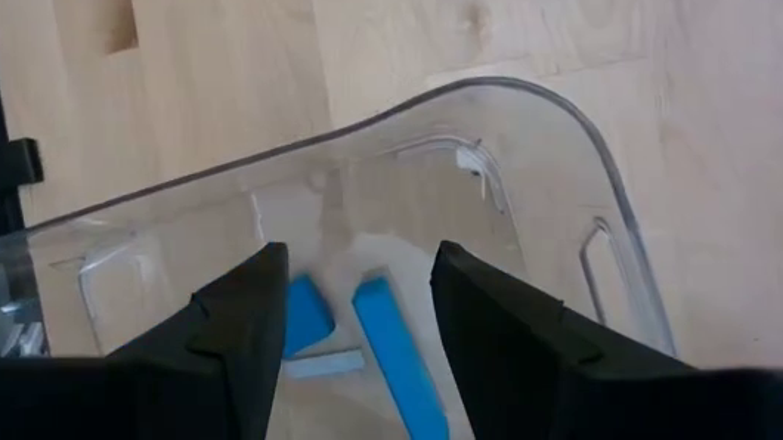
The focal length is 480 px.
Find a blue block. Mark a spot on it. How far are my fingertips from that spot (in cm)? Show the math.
Where the fingertips would meet: pixel (369, 258), depth ≈ 10.9 cm
Blue block: pixel (401, 363), depth ≈ 21.2 cm
Ahead = object depth − fingertip depth = 21.2 − 10.9 = 10.3 cm
Right of the fingertips ≈ 2.4 cm
Down from the fingertips ≈ 6.4 cm
Straight-line distance = √(ahead² + right² + down²) = √(10.3² + 2.4² + 6.4²) = 12.4 cm
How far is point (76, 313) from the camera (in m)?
0.27
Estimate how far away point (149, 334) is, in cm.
6.4
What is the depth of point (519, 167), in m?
0.22
